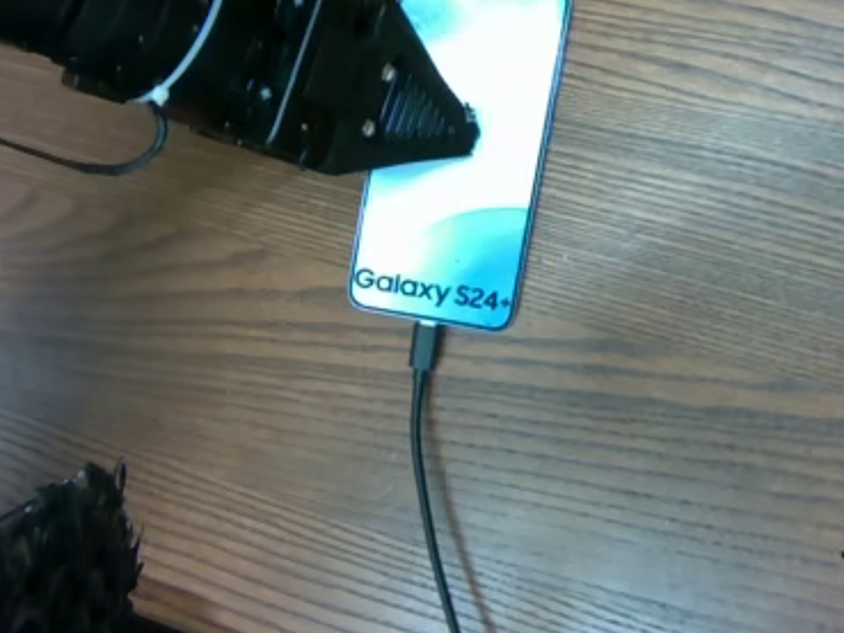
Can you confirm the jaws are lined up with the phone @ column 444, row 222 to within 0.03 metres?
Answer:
Nope.
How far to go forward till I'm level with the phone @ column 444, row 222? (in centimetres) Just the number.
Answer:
24.1
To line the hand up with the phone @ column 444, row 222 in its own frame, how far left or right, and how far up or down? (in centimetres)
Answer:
left by 3.3, down by 6.3
